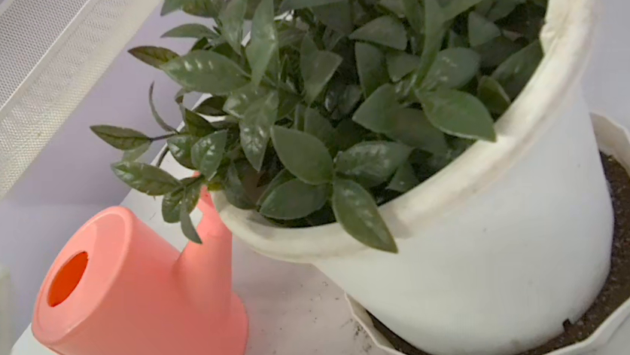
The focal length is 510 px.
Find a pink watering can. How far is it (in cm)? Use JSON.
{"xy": [138, 307], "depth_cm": 30.6}
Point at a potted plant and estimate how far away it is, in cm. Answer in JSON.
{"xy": [385, 137], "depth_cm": 16.2}
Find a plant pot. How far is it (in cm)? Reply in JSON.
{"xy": [494, 269], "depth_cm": 19.4}
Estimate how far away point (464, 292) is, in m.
0.203
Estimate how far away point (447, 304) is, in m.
0.210
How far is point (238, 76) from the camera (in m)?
0.162
